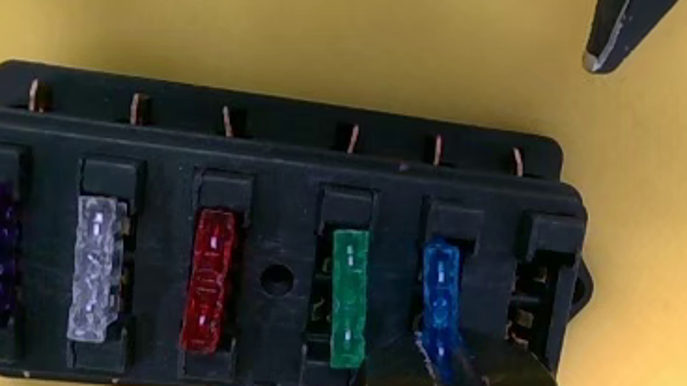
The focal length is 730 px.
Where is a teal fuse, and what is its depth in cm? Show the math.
Pixel: (350, 243)
Edges: (348, 368), (351, 230)
Size in the image = sqrt((351 - 348)^2 + (368 - 230)^2) = 138 px
Actual size ≈ 1.9 cm
Distance from the camera = focal length * actual size / size in the image = 730 * 1.9 / 138 = 10.1 cm
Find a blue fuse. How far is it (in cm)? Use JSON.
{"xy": [441, 258], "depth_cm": 10.3}
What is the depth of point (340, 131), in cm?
11.8
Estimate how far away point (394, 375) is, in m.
0.085
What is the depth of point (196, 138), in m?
0.102
